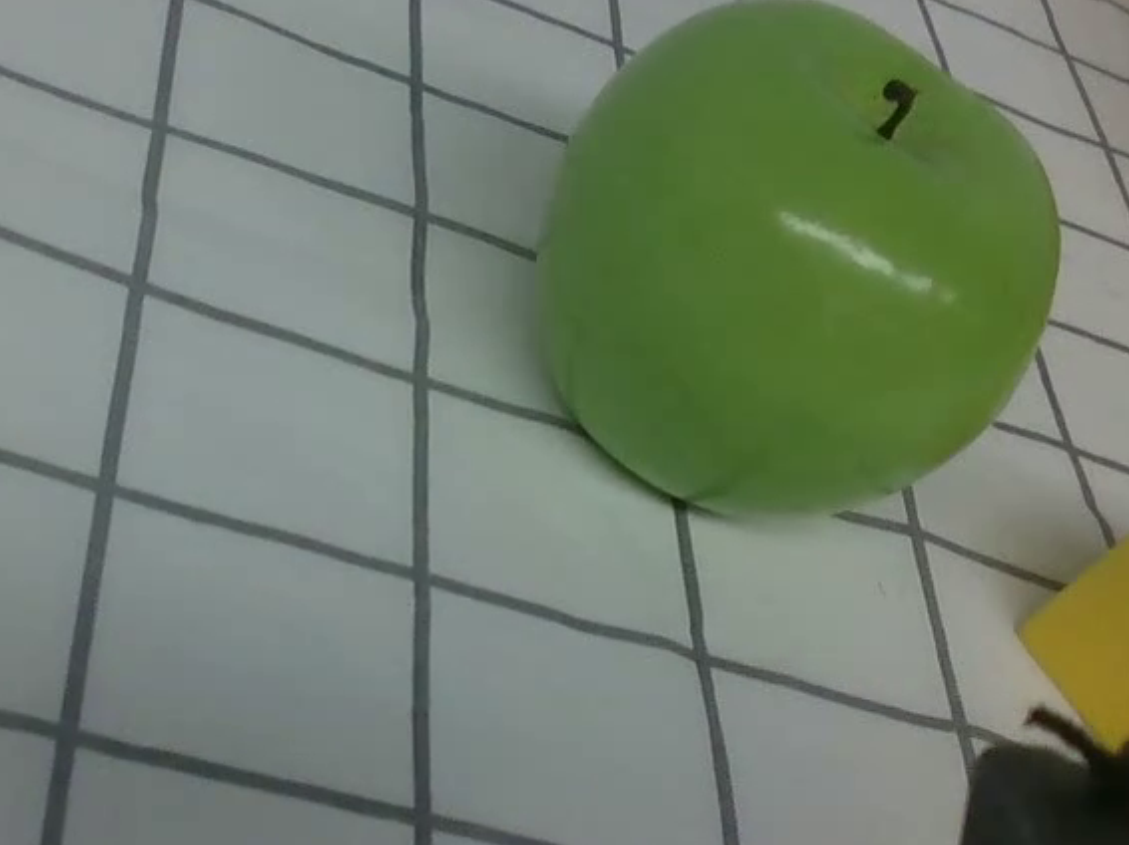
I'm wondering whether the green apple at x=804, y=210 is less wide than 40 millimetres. no
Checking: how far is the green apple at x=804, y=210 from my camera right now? Around 25.2 centimetres.
